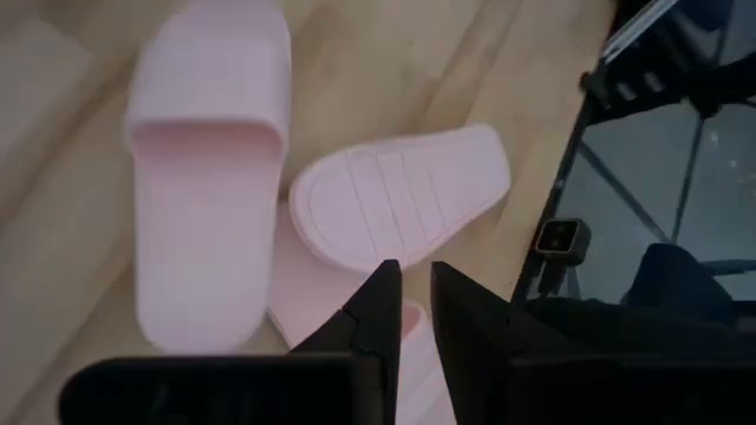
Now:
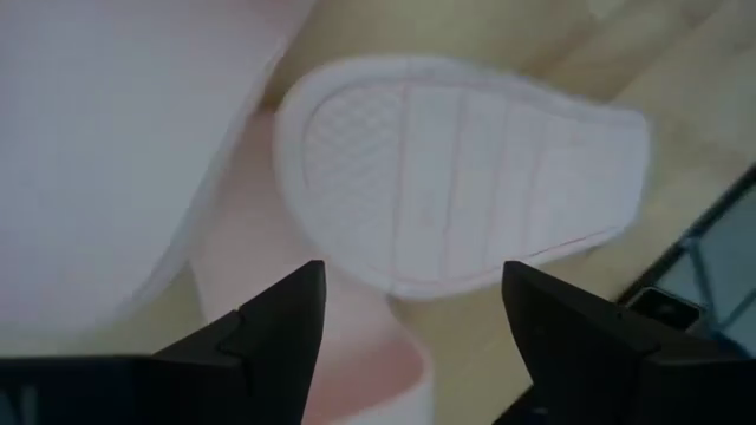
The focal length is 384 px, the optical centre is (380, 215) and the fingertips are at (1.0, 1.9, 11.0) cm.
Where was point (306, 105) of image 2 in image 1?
[305, 194]
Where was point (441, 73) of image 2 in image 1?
[363, 152]
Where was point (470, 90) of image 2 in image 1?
[381, 155]
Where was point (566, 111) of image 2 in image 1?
[436, 143]
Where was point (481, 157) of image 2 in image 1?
[400, 182]
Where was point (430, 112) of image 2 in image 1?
[364, 172]
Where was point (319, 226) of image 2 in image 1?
[338, 253]
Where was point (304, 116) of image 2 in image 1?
[306, 199]
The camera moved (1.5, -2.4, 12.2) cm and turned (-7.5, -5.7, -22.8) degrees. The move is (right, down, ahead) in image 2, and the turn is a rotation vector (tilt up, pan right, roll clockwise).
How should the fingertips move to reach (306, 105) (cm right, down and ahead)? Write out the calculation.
Match in image 1: (305, 194)
Lens distortion: small
Corrected for the turn = (305, 194) rotated by (7.5, 5.7, 22.8) degrees = (366, 124)
Disparity in x = 366 - 306 = 60 px
Pixels from centre = 366 - 380 = -14 px
Depth = (focal length * move right - pixels from centre * move ahead) / disparity = (384 * 1.5 - (-14) * 12.2) / 60 = (576 - (-170.8)) / 60 = 746.8 / 60 = 12.4 cm
Right of the camera = (x - centre x) * depth / focal length = (306 - 380) * 12.4 / 384 = -2.4 cm
Down from the camera = (y - centre y) * depth / focal length = (105 - 215) * 12.4 / 384 = -3.6 cm
Offset = (right, down, depth) - fingertips = (-2.4, -3.6, 12.4) - (1.0, 1.9, 11.0) = (-3.4, -5.5, 1.4) cm
Between the fingers? no
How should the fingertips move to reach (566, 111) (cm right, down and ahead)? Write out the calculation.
Match in image 1: (436, 143)
Lens distortion: small
Corrected for the turn = (436, 143) rotated by (7.5, 5.7, 22.8) degrees = (512, 125)
Disparity in x = 512 - 566 = -54 px
Pixels from centre = 512 - 380 = 132 px
Depth = (focal length * move right - pixels from centre * move ahead) / disparity = (384 * 1.5 - 132 * 12.2) / (-54) = (576 - 1610.4) / (-54) = -1034.4 / (-54) = 19.2 cm
Right of the camera = (x - centre x) * depth / focal length = (566 - 380) * 19.2 / 384 = 9.3 cm
Down from the camera = (y - centre y) * depth / focal length = (111 - 215) * 19.2 / 384 = -5.2 cm
Offset = (right, down, depth) - fingertips = (9.3, -5.2, 19.2) - (1.0, 1.9, 11.0) = (8.3, -7.1, 8.2) cm
Between the fingers? no
